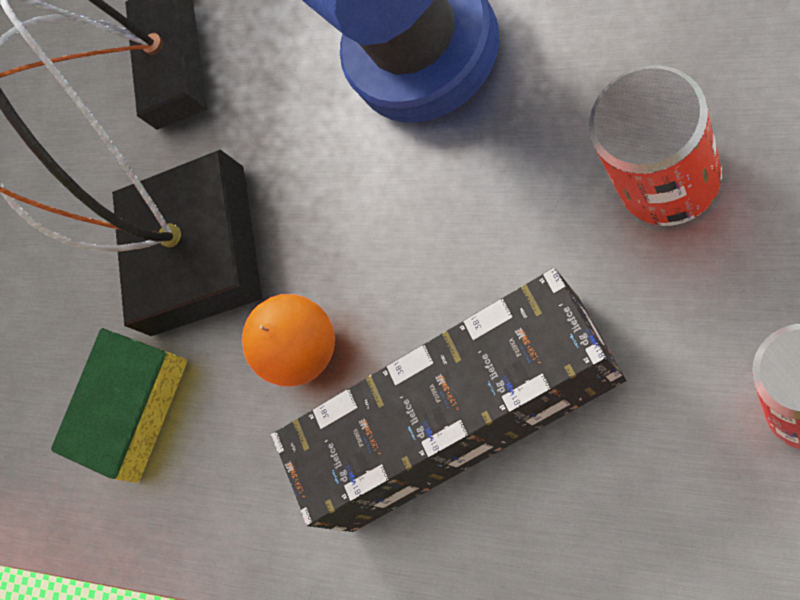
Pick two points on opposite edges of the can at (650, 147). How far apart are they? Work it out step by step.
Actual span ~ 7.2 cm
Opposite edges: (601, 160), (713, 132)
Span in the image = sqrt((713 - 601)**2 + (160 - 132)**2) = 115 px
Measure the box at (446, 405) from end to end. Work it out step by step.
Actual span ~ 23.6 cm
Opposite edges: (294, 493), (593, 322)
Span in the image = sqrt((593 - 294)**2 + (493 - 322)**2) = 344 px
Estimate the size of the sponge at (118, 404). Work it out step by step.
Actual span ~ 11.1 cm
Opposite edges: (93, 470), (143, 343)
Span in the image = sqrt((143 - 93)**2 + (470 - 343)**2) = 136 px
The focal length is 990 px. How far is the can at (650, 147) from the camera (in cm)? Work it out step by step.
Distance = focal length * actual span / span in the image = 990 * 7.2 / 115 = 62.0 cm
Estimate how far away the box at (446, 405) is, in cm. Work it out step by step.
Distance = focal length * actual span / span in the image = 990 * 23.6 / 344 = 67.9 cm
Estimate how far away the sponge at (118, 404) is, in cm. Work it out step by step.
Distance = focal length * actual span / span in the image = 990 * 11.1 / 136 = 80.8 cm
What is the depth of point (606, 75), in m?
0.77
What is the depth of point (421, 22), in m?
0.75
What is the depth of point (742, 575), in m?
0.64
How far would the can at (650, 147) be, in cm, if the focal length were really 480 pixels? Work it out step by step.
Distance = focal length * actual span / span in the image = 480 * 7.2 / 115 = 30.1 cm
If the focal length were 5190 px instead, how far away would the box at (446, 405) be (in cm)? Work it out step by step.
Distance = focal length * actual span / span in the image = 5190 * 23.6 / 344 = 356.1 cm
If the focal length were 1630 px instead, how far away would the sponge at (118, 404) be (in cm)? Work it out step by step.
Distance = focal length * actual span / span in the image = 1630 * 11.1 / 136 = 133.0 cm
